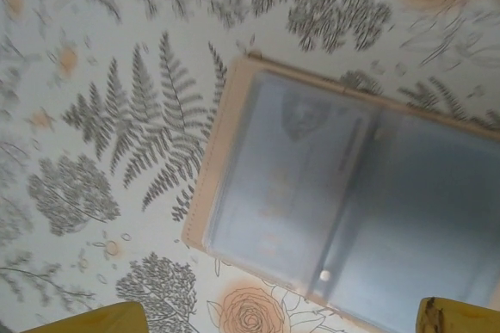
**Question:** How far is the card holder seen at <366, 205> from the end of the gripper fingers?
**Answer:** Around 7.6 centimetres.

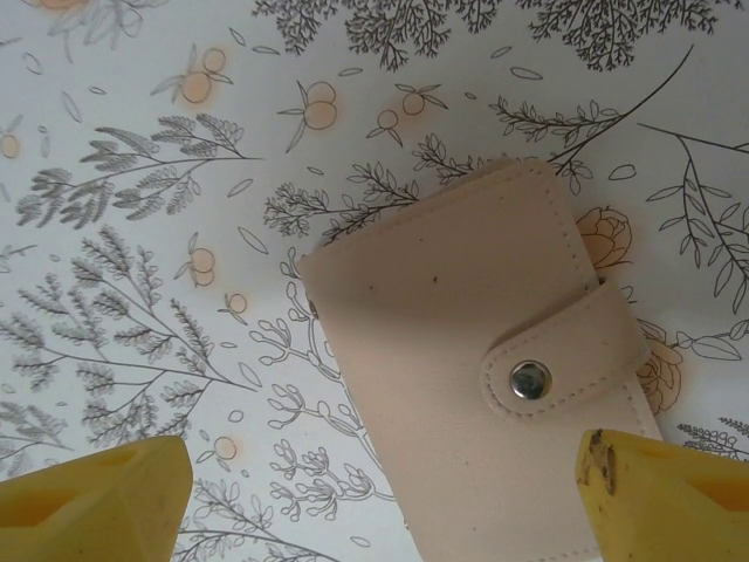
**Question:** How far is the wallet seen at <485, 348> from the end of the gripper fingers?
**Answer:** Around 4.0 centimetres.

